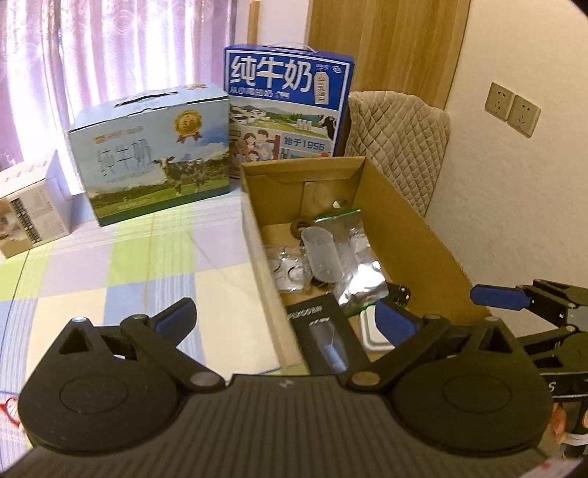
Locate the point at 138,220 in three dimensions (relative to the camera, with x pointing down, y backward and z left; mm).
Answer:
(-26, -465, 278)

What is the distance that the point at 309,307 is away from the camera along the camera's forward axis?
32.3 cm

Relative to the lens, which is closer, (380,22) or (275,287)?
(275,287)

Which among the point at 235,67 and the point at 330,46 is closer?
the point at 235,67

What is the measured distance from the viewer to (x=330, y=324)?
0.308 meters

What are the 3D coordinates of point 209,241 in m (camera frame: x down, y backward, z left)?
(0.011, -0.450, 0.130)

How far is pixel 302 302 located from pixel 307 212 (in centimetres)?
20.3

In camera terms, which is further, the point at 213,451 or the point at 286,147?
the point at 286,147

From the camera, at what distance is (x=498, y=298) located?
0.169 metres

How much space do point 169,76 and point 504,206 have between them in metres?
1.442

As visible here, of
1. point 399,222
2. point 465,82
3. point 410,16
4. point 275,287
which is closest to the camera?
point 275,287

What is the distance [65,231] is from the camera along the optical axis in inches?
15.88

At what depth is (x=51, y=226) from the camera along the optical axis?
378 millimetres

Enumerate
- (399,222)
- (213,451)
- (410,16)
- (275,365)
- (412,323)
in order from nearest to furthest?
(213,451), (412,323), (275,365), (399,222), (410,16)

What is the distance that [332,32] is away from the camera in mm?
463

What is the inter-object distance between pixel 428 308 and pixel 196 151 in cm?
44.7

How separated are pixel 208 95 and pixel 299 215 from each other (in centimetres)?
26.4

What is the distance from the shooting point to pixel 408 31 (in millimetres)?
496

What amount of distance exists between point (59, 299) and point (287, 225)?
0.421 meters

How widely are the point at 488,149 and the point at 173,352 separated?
2.824ft

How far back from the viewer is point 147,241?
0.432m

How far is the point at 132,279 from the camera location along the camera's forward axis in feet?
1.227

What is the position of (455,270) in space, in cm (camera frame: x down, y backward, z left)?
(4.3, -28.2, -20.2)
